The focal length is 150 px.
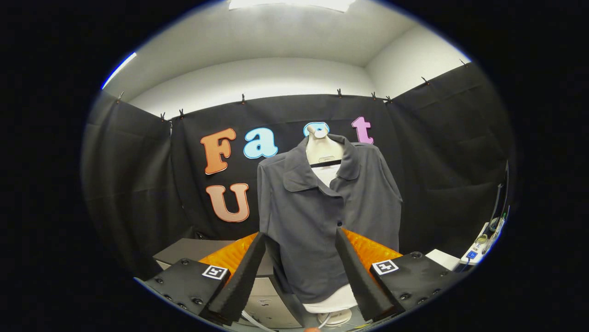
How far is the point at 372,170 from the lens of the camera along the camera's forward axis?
42.7cm

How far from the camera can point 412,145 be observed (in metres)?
1.090

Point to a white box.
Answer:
(442, 258)

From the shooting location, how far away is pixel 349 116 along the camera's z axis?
122.5 cm

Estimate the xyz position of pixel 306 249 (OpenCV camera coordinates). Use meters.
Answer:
(0.022, 0.269, 0.369)

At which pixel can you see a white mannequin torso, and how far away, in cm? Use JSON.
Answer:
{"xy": [324, 150], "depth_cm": 45.3}

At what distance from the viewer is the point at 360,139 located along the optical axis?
1214 mm

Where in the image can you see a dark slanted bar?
(290, 295)

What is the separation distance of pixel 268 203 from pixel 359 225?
0.278 meters

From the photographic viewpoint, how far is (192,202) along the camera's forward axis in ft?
2.965

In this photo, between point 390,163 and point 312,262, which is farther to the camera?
point 390,163

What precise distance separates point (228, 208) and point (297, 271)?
2.734 feet

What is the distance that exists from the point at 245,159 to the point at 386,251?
3.489ft

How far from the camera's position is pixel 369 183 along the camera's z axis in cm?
41.8

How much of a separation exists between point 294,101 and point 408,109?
3.805 ft

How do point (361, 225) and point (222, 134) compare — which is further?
point (222, 134)

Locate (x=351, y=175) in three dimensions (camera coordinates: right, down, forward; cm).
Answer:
(15.5, 2.3, 41.9)

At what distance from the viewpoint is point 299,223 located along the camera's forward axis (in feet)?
1.266

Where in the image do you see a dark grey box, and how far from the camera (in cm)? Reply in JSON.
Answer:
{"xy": [188, 248], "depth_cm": 44.9}

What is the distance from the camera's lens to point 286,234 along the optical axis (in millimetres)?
375

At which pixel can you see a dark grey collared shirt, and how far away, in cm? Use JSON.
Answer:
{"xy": [317, 207], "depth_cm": 39.6}

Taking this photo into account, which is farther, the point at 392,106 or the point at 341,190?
the point at 392,106

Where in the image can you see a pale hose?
[251,319]
